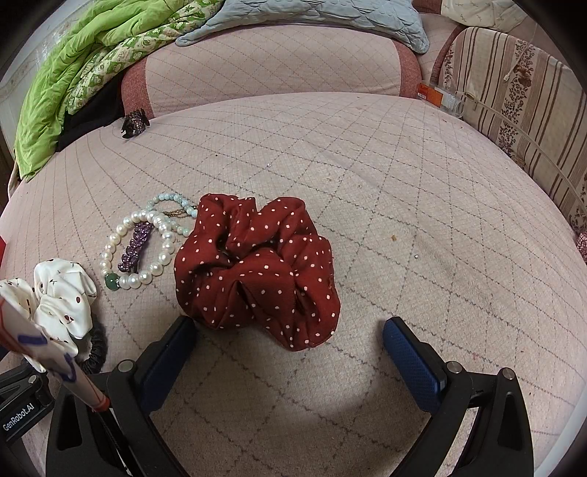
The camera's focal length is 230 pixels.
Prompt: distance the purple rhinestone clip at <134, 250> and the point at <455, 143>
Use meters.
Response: 0.43

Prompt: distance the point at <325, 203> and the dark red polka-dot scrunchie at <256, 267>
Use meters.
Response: 0.10

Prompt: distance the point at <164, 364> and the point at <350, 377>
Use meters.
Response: 0.08

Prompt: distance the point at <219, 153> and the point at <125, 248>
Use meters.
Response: 0.14

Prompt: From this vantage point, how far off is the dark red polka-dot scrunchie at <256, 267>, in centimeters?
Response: 9

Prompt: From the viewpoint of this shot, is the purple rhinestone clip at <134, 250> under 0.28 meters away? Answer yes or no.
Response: yes

